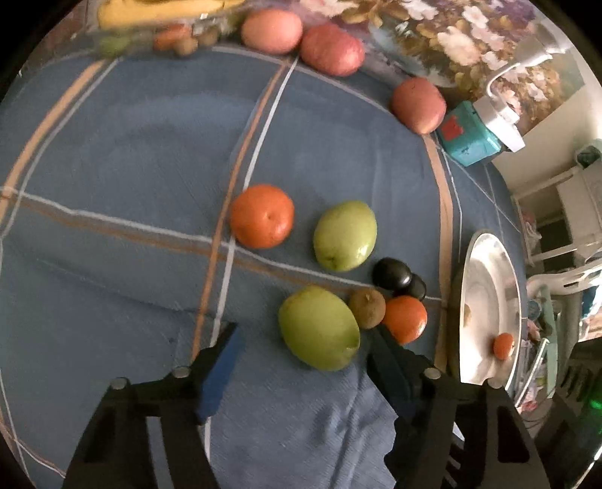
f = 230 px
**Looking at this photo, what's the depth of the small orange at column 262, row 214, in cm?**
Close to 12 cm.

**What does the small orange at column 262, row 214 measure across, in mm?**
Around 35 mm across.

